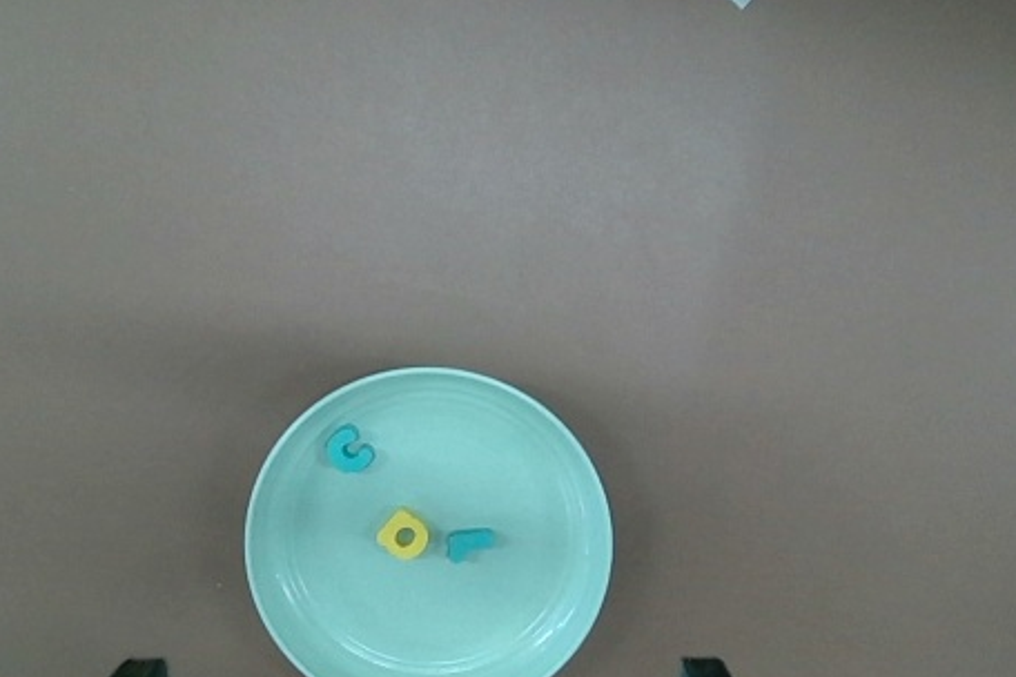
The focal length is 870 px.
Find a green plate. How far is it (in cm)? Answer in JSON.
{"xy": [413, 640], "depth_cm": 49.3}
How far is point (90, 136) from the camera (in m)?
0.465
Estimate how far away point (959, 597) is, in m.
0.502
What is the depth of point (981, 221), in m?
0.477
